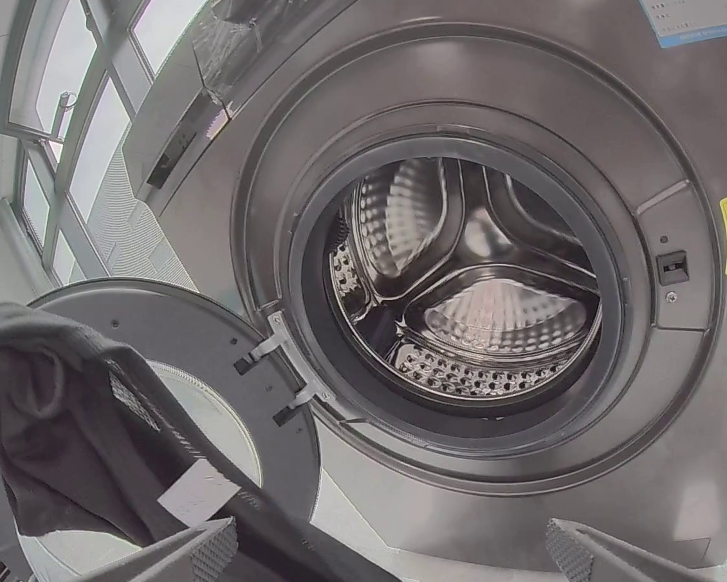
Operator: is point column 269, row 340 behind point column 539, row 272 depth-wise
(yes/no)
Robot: no
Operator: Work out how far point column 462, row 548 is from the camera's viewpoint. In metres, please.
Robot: ~0.421 m
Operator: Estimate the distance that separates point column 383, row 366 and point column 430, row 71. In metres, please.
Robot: ~0.338 m
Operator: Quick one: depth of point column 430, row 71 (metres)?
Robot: ~0.208 m
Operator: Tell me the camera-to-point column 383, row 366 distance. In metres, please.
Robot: ~0.436 m
